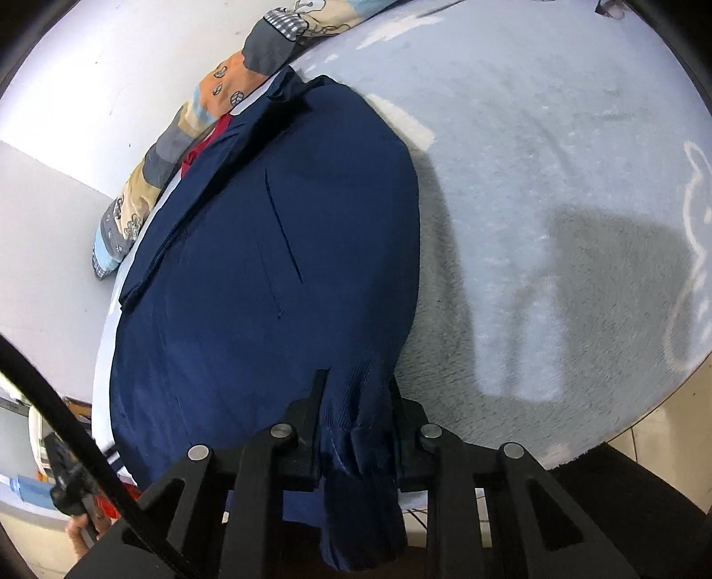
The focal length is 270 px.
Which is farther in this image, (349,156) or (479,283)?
(349,156)

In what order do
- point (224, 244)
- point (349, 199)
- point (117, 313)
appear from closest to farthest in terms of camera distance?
point (349, 199) < point (224, 244) < point (117, 313)

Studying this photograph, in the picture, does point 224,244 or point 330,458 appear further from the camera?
point 224,244

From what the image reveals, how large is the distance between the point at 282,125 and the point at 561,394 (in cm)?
30.5

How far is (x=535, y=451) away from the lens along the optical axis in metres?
0.07

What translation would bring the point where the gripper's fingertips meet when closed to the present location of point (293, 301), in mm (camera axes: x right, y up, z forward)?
(-32, 39, 10)

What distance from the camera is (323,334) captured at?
0.12 metres

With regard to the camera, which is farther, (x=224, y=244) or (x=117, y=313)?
(x=117, y=313)

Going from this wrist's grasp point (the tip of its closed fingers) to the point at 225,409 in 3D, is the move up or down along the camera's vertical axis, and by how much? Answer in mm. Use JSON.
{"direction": "down", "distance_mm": 29}

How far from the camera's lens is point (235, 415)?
0.471 feet

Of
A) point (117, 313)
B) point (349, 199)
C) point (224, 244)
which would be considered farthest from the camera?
point (117, 313)

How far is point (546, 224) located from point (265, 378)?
15.0 centimetres

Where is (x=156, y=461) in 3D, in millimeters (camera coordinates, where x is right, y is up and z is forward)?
(-206, -163, 197)

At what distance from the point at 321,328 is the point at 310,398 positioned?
3.8cm

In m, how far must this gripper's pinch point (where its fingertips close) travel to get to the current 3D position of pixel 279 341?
0.04

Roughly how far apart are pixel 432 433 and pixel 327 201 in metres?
0.13

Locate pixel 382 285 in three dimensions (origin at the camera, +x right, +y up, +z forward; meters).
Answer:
(0.012, 0.008, 0.110)

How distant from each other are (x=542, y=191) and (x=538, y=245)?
0.077ft

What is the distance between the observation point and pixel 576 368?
7.2 centimetres

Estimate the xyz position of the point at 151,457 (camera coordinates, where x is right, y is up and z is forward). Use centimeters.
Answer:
(-22.0, -16.6, 20.4)

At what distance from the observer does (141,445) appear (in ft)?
0.73

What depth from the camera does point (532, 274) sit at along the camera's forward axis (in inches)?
3.37

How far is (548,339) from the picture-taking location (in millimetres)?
81

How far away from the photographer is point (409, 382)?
0.355 ft

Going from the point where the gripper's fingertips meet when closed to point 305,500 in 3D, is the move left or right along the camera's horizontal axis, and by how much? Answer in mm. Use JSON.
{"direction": "left", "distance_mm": 23}

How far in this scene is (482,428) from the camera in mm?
87

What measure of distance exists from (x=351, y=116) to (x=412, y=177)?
9.0cm
